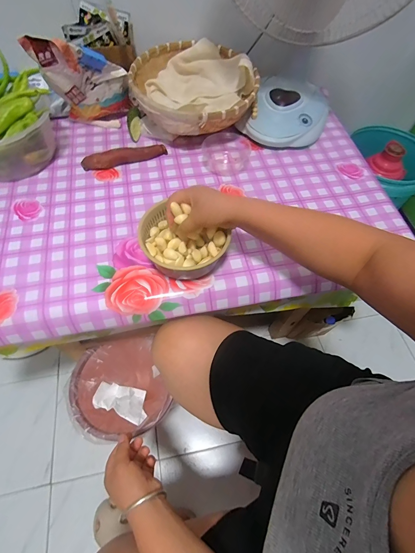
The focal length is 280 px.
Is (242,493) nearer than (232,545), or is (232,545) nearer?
(232,545)

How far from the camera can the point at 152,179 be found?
64.1 cm

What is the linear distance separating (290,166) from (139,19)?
53.1cm

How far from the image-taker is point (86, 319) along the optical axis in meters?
0.487

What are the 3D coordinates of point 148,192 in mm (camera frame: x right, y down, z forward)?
(-129, -184, 618)

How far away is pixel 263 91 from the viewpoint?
2.422 feet

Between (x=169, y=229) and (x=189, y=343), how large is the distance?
0.664 ft

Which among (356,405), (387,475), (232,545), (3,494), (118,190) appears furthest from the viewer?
(3,494)

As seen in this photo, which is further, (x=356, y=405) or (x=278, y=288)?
(x=278, y=288)

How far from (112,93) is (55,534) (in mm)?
1120

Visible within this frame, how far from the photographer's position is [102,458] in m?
0.805

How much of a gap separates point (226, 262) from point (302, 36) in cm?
48.8

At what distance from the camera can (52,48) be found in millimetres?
544

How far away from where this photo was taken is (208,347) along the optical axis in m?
0.494

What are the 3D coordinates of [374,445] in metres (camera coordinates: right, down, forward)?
(0.145, 0.147, 0.245)

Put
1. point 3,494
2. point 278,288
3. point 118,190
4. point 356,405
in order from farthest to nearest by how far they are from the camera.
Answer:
point 3,494 → point 118,190 → point 278,288 → point 356,405

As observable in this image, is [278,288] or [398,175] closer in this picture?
[278,288]

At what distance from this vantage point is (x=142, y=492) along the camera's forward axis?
39.4cm

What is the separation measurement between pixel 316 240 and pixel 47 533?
3.203 ft

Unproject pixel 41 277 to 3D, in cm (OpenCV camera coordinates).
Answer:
(-29.9, 0.1, 50.8)

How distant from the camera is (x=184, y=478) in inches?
31.74

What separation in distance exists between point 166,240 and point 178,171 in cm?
23.8

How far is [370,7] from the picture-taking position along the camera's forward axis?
50.9 cm
